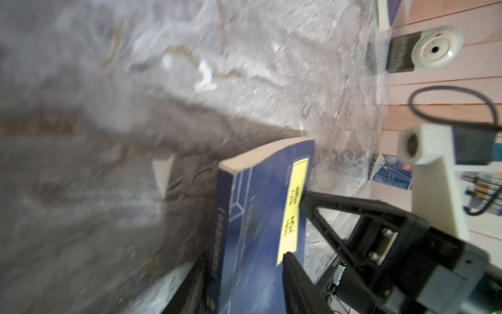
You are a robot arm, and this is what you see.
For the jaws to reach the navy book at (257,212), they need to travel 0.006 m to the right, 0.022 m up and 0.011 m forward.
